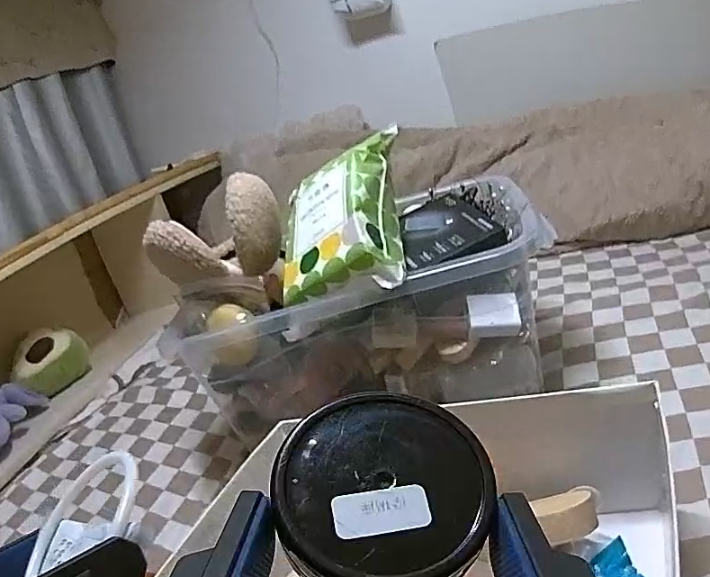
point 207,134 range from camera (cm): 141.9
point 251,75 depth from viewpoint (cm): 131.1
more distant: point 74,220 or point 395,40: point 395,40
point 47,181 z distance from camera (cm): 119.6
